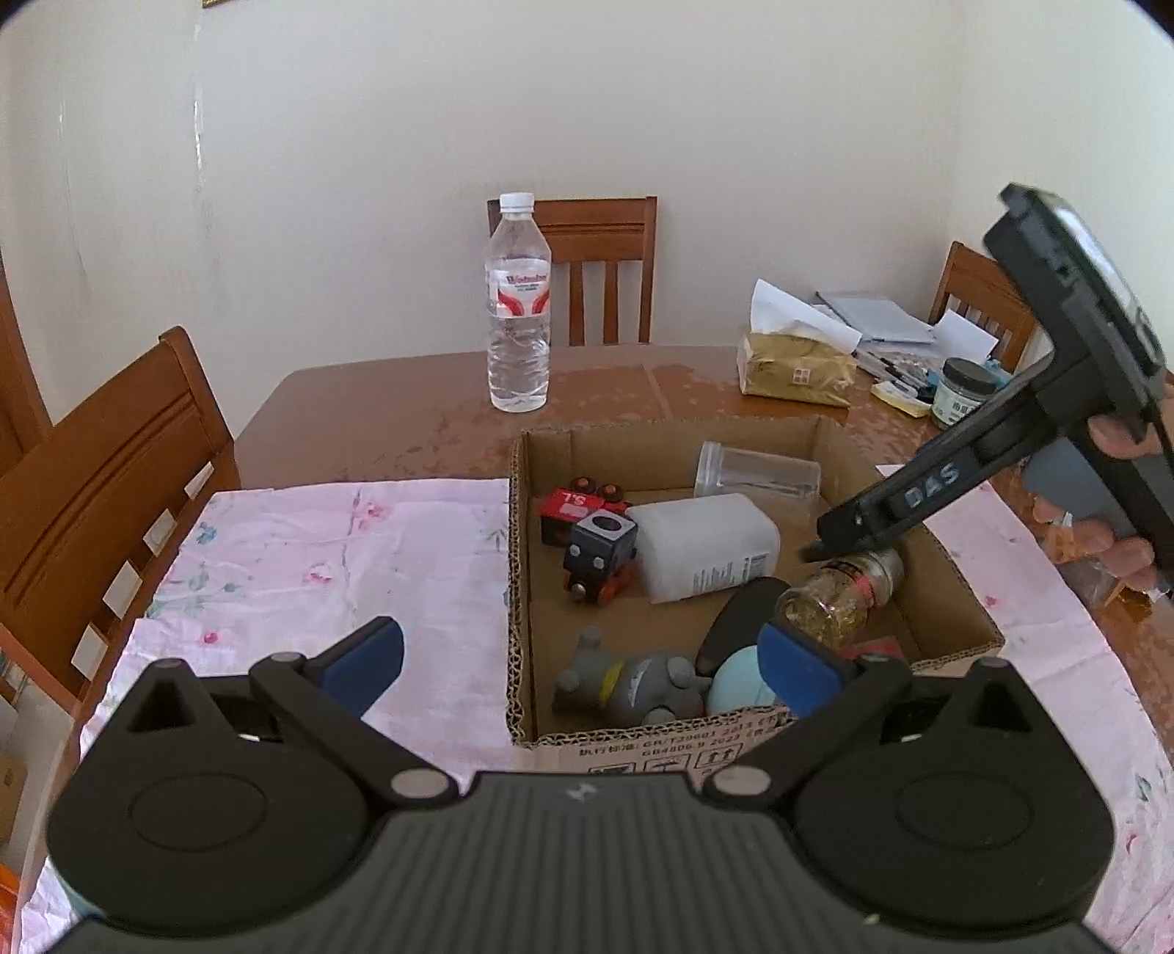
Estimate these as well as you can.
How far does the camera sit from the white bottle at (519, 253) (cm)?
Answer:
About 46.9 cm.
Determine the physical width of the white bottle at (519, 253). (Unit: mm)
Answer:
About 59 mm.
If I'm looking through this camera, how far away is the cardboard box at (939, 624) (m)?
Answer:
About 0.270 m.
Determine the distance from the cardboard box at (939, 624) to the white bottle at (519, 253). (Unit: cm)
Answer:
About 45.1 cm.
